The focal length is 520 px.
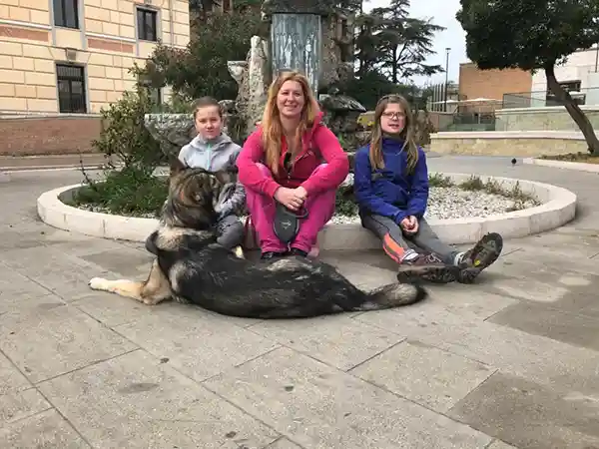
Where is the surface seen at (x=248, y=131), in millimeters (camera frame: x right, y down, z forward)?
(-728, -1322, 7363)

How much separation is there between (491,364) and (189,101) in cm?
714

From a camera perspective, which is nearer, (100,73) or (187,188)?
(187,188)

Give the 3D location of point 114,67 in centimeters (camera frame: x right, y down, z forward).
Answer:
(-801, -680, 2250)

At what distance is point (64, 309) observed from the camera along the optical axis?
3438mm

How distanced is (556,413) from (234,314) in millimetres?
1842

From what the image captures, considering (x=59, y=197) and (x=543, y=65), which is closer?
(x=59, y=197)

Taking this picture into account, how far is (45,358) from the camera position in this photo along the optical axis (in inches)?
107

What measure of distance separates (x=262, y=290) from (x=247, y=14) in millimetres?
23786

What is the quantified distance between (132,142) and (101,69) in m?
17.0

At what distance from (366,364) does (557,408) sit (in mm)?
871

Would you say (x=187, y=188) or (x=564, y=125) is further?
(x=564, y=125)

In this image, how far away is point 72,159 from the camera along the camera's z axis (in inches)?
741

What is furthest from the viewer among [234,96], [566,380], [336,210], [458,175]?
[234,96]

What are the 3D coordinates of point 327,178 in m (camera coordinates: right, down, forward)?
(0.21, -0.34, 3.86)

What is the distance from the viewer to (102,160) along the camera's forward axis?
18.7 meters

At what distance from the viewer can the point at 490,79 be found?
49094 millimetres

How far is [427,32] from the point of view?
45062 millimetres

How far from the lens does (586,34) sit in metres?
14.1

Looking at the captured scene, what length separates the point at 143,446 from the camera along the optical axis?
1.98m

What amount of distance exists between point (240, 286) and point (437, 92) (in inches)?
1841

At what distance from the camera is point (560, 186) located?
9.93 meters

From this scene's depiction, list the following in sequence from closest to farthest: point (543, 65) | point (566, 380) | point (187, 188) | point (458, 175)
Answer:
point (566, 380), point (187, 188), point (458, 175), point (543, 65)
